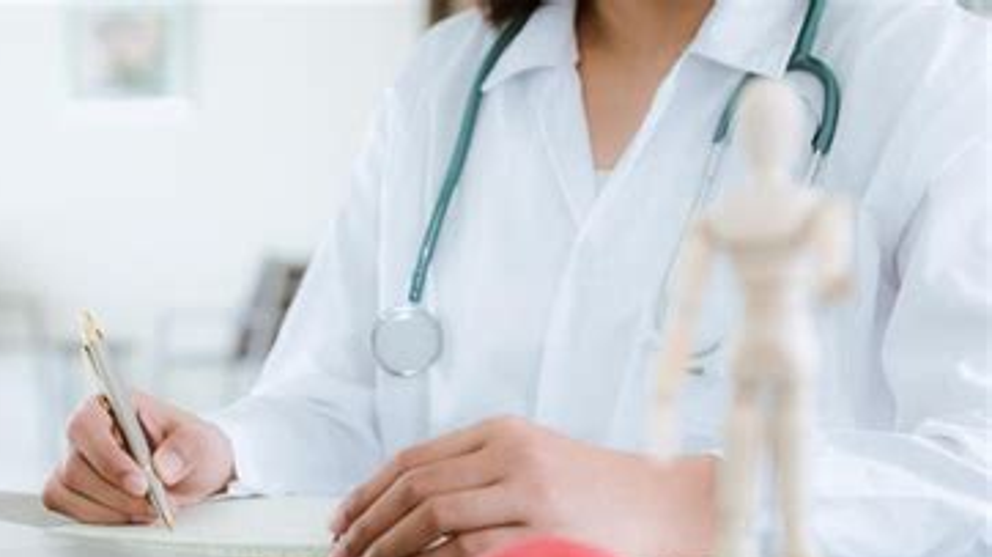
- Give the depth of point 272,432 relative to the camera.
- approximately 141.0 cm
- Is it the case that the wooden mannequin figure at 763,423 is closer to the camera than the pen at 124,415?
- yes
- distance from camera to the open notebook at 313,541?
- approximately 111.3 cm
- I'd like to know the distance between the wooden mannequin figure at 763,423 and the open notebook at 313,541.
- approximately 36.2 cm
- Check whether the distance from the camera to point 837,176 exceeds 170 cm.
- no
